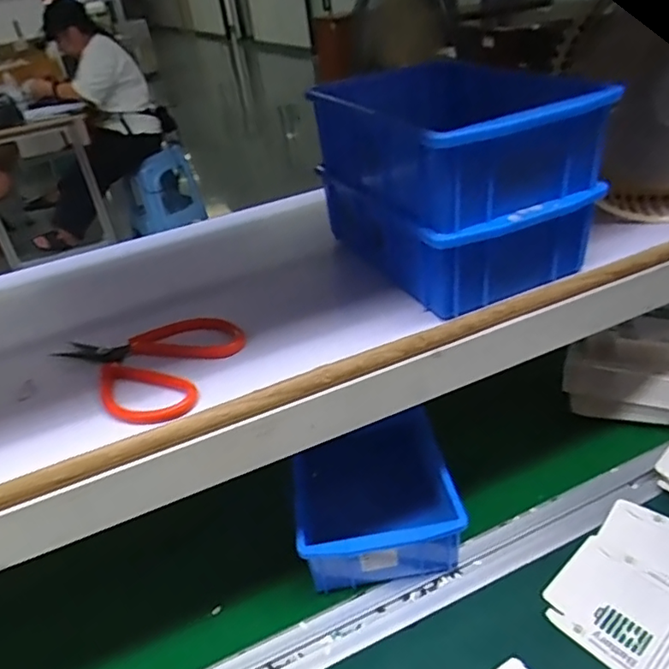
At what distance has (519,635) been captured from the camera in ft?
1.428

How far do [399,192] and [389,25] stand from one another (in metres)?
0.850

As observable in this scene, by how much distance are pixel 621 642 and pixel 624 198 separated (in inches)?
13.49

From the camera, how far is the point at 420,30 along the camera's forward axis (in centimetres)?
105.0

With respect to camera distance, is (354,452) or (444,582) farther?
(354,452)

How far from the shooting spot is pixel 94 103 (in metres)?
2.439

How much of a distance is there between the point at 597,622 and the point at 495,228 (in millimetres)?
300

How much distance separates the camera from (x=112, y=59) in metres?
2.455

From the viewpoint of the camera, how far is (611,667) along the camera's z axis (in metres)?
0.411

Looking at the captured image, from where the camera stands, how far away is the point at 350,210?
464 mm

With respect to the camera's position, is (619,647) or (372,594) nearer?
(619,647)

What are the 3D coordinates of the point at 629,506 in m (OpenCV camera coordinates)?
(0.249, 0.145, 0.499)

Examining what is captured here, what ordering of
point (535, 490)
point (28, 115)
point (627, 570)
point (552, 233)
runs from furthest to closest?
point (28, 115), point (535, 490), point (627, 570), point (552, 233)

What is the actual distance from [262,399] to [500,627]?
26.5 centimetres

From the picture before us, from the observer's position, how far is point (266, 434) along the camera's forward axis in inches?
24.45

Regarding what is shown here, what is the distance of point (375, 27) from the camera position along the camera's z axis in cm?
110.9

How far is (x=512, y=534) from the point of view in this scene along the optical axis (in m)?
0.517

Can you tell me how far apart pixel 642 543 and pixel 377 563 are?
0.213 meters

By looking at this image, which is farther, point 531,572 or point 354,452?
point 354,452

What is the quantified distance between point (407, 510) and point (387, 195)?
1.105 feet

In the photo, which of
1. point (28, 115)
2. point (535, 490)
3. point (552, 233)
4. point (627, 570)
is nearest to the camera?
point (552, 233)

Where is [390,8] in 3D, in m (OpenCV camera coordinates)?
(0.102, -0.593, 1.072)

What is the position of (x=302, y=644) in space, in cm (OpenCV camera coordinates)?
(-2.5, 23.9, 45.4)
